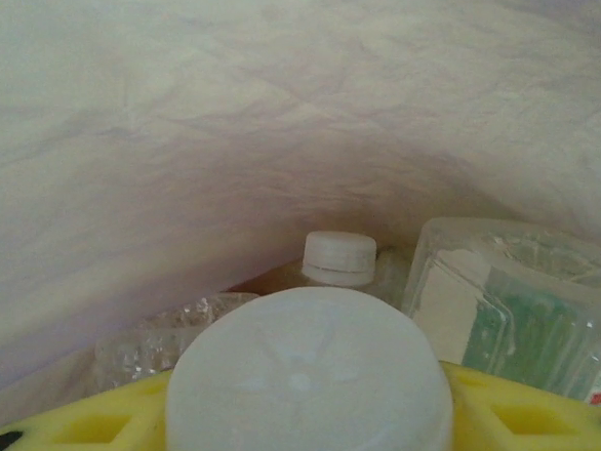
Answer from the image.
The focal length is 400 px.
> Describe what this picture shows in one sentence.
Yellow gripper fingers are on either side of an object with a round white top, with clear plastic containers and a white-capped bottle behind it against a crinkled pale sheet or liner.
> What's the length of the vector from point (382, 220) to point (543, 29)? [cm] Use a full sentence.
distance from point (382, 220) to point (543, 29) is roughly 11.7 centimeters
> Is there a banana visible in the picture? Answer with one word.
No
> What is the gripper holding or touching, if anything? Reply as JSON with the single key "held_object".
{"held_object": "an object with a round white top"}
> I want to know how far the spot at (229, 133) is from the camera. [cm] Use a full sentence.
The spot at (229, 133) has a depth from the camera of 8.7 centimeters.
